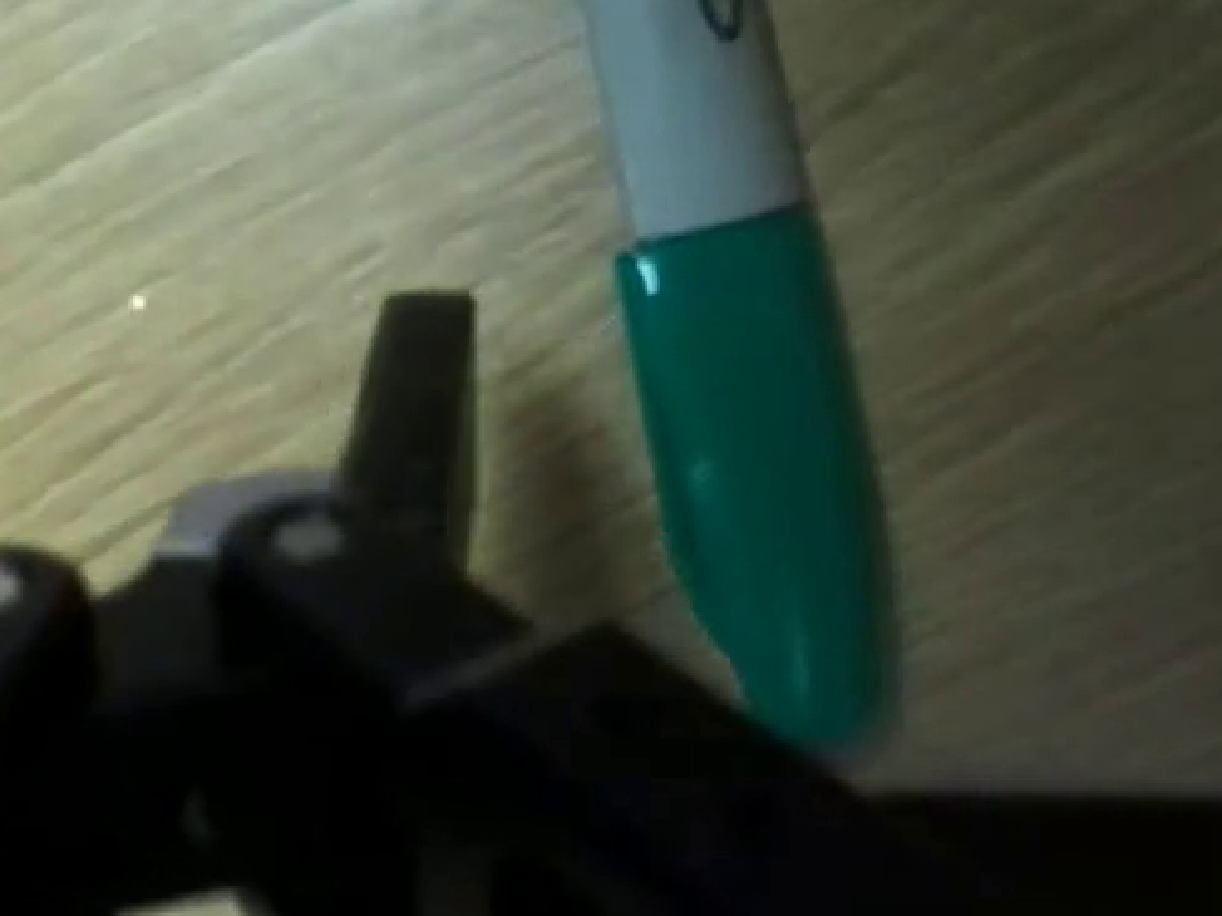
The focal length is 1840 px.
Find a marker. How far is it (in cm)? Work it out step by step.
Pixel: (721, 274)
Edges: (590, 58), (770, 24)
Size in pixels = √((770 - 590)² + (58 - 24)²) = 183 px
Real size ≈ 1.8 cm
Depth = focal length × real size / size in pixels = 1840 × 1.8 / 183 = 18.1 cm
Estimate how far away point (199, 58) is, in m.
0.19
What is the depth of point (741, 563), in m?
0.18
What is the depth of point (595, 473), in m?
0.19
